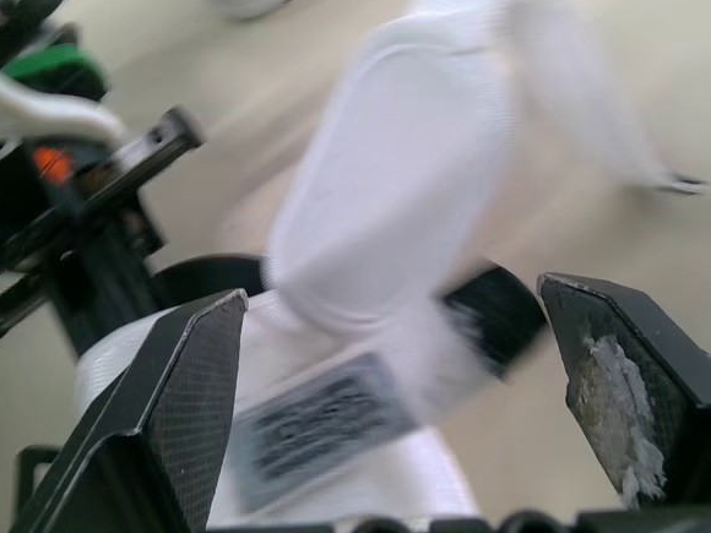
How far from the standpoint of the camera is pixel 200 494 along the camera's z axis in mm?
71

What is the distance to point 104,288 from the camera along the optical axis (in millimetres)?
160

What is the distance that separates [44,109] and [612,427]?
168 millimetres

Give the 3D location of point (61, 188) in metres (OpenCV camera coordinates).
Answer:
(-0.091, -0.024, 0.148)

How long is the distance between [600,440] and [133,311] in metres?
0.139

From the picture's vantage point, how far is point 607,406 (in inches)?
3.01

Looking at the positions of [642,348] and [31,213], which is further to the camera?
[31,213]

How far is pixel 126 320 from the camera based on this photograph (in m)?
0.156

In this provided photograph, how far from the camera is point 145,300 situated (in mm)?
160

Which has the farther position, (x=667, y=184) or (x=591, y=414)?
(x=667, y=184)

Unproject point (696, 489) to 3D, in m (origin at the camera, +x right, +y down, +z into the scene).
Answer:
(0.043, 0.028, 0.060)

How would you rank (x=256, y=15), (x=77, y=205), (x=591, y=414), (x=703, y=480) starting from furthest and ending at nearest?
(x=256, y=15) > (x=77, y=205) > (x=591, y=414) > (x=703, y=480)

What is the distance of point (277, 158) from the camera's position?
24.3cm

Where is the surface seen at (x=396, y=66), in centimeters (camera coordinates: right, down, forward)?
(1.2, -5.7, 13.4)

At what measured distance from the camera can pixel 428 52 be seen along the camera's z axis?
13.1 cm

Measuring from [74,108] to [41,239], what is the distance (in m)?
0.044

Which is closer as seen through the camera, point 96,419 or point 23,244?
point 96,419

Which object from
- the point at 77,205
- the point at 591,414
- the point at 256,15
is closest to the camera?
the point at 591,414

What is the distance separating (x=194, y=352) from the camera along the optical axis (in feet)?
0.245

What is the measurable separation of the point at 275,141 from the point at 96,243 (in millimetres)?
113

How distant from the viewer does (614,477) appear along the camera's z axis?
2.96 inches

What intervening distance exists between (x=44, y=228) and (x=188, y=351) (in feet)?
0.369

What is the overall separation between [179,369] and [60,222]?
0.112 m
